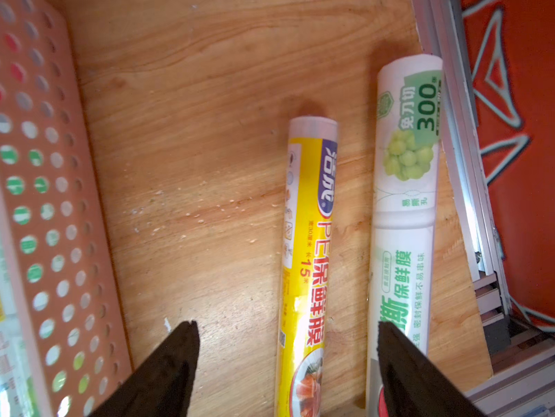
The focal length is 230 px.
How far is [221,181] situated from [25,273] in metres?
0.123

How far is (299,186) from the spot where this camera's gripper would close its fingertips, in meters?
0.101

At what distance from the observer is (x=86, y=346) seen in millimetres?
163

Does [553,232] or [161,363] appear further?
[553,232]

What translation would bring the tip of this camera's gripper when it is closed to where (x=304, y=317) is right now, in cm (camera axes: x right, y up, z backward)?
(1.4, -2.9, -8.4)

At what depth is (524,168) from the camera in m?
0.231

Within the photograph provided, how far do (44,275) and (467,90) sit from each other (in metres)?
0.401

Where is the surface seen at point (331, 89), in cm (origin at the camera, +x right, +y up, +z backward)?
(4.9, 9.9, -20.4)

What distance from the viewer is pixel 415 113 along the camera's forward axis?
0.163 meters

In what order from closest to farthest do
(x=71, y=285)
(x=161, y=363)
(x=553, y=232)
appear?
(x=161, y=363) < (x=71, y=285) < (x=553, y=232)

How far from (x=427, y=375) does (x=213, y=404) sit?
0.738ft

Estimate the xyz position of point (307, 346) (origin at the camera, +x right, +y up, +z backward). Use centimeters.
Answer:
(2.4, -10.0, -18.2)

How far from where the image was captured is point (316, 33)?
0.199m

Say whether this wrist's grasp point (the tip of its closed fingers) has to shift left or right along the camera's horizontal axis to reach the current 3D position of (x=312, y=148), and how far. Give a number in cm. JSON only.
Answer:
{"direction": "right", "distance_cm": 1.9}

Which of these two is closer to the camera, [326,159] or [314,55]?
[326,159]

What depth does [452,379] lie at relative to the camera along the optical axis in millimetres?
241

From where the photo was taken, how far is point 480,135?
0.862 feet

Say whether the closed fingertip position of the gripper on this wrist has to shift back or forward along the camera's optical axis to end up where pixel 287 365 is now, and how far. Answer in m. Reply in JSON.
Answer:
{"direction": "forward", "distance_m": 0.093}

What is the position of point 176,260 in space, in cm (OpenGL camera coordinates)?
(-8.7, -4.2, -20.8)

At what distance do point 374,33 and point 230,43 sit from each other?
128mm

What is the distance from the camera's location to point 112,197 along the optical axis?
200 mm

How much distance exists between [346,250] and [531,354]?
10.57 inches

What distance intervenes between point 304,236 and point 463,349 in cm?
22.5

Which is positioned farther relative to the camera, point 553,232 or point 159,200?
point 553,232

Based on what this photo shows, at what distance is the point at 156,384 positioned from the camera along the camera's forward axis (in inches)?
2.79

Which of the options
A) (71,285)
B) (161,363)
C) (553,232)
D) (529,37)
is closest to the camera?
(161,363)

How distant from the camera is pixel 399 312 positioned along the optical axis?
17.9cm
